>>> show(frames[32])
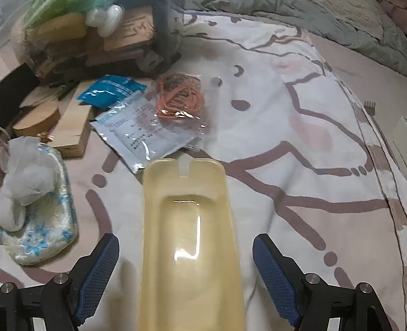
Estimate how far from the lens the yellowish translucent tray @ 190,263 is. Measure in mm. 115 mm.
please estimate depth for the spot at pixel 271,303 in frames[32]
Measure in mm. 102 mm.
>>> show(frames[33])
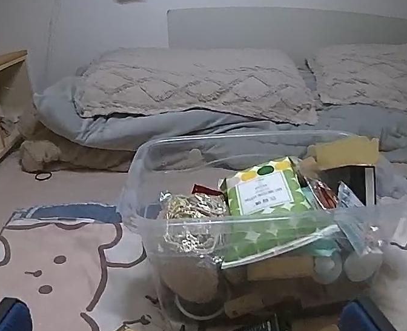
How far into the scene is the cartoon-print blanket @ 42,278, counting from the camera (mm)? 554 mm.
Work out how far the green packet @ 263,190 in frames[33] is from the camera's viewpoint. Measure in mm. 486 mm.
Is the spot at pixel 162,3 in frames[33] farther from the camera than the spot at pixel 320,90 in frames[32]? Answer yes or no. Yes.
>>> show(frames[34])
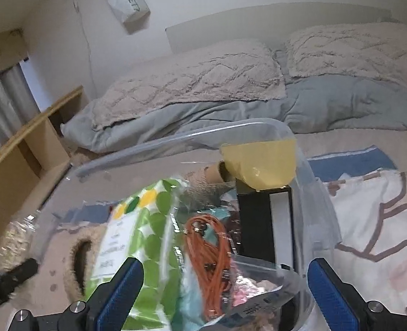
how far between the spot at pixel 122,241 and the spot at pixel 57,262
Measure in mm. 421 mm.
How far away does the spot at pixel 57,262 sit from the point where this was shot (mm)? 436 mm.
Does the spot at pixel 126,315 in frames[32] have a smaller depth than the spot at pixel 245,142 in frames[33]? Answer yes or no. Yes.
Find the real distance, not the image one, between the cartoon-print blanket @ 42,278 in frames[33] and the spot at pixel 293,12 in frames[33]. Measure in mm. 1144 mm.
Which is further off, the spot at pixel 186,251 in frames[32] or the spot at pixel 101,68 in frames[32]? The spot at pixel 101,68 in frames[32].
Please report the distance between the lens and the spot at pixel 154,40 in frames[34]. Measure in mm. 867 mm.
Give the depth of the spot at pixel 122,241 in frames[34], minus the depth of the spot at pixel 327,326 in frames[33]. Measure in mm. -255 mm.
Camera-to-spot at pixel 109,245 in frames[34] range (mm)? 201 mm.
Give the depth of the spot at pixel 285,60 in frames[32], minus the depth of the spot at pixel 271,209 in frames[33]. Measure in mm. -154 mm.
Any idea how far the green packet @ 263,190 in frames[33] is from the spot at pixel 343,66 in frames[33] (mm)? 772 mm.
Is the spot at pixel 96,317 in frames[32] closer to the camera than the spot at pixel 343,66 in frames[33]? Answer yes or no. Yes.
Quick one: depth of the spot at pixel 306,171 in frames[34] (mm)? 166 mm.
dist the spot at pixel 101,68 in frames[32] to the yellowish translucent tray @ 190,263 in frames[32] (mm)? 265 mm.
